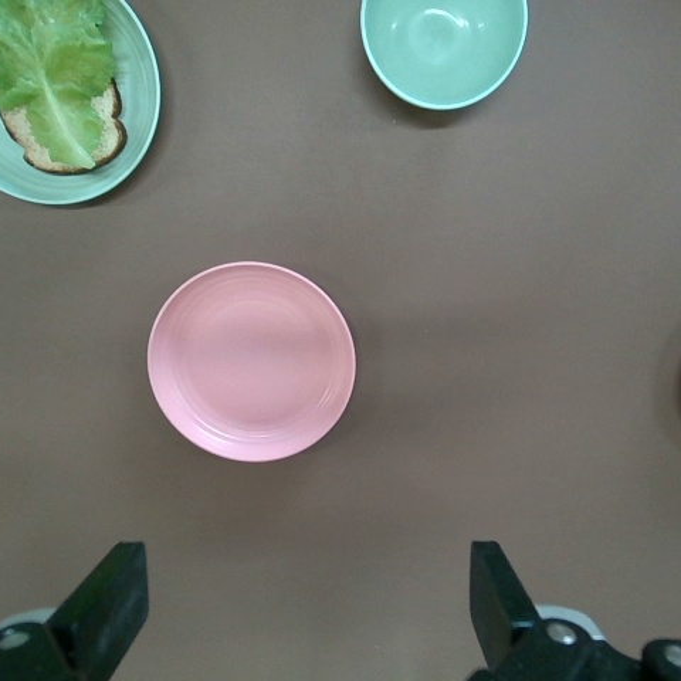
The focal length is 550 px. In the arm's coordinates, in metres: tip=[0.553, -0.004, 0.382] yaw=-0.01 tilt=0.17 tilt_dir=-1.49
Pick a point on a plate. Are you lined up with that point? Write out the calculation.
Plate: at (250, 346)
Spot straight below the gripper: (327, 314)
Gap right in the image: about -0.078 m
Gap up in the image: about -0.034 m
Image right, in the arm's axes = (cos(yaw), sin(yaw)) = (cos(-0.01), sin(-0.01)) = (1.000, -0.010)
Image up, in the arm's axes = (-sin(yaw), cos(yaw)) = (0.010, 1.000)
Move = gap right * image right + gap up * image up = -0.078 * (1.000, -0.010) + (-0.034) * (0.010, 1.000) = (-0.078, -0.033) m
New position = tip + move = (0.553, -0.004) + (-0.078, -0.033) = (0.475, -0.037) m
Length of the move = sqrt((-0.078)^2 + (-0.033)^2) = 0.085 m
Lined up (within 0.02 m)? 0.085 >= 0.02, so no
